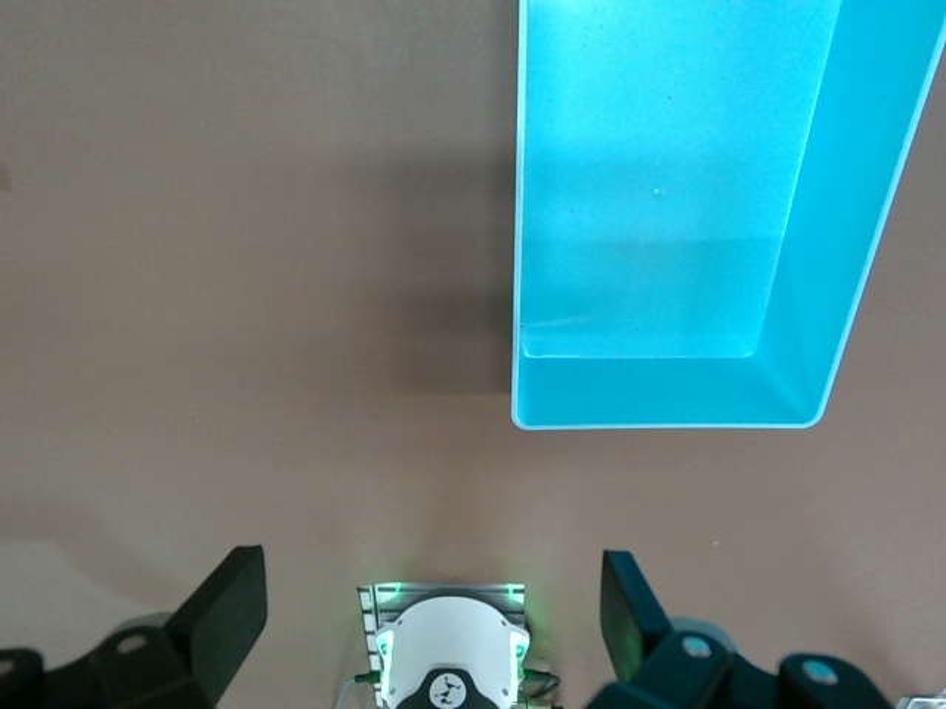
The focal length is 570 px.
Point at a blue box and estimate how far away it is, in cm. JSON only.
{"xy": [714, 146], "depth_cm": 44.6}
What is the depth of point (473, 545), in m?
0.64
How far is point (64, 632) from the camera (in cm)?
71.4
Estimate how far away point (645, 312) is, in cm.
51.2
